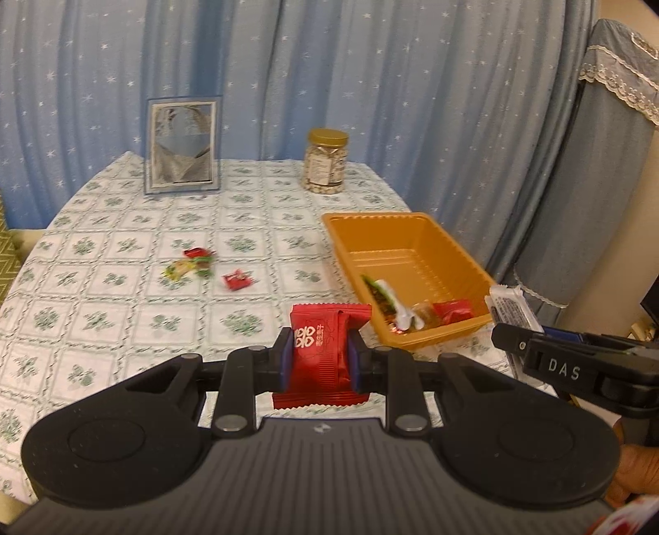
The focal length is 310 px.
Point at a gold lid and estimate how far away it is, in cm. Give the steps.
Location: (319, 136)
Opposite edges: (308, 134), (347, 141)
Apparent size = sqrt((347 - 308)^2 + (141 - 134)^2) = 40 px
True size ≈ 8.9 cm
Depth = focal length * true size / apparent size = 310 * 8.9 / 40 = 69.0 cm
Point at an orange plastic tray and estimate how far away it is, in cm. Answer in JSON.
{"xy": [406, 250], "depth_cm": 55.9}
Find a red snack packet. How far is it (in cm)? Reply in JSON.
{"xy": [319, 372], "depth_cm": 12.6}
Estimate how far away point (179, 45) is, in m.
0.634
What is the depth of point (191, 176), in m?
0.609
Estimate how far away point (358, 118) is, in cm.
87.1
